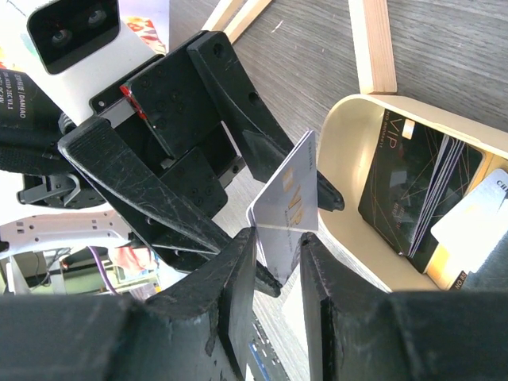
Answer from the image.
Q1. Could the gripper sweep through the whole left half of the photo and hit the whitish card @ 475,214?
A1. no

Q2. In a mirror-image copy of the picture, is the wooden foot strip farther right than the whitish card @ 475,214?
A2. yes

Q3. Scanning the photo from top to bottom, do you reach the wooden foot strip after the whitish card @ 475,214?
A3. no

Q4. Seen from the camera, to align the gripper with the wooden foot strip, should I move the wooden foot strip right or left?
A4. left

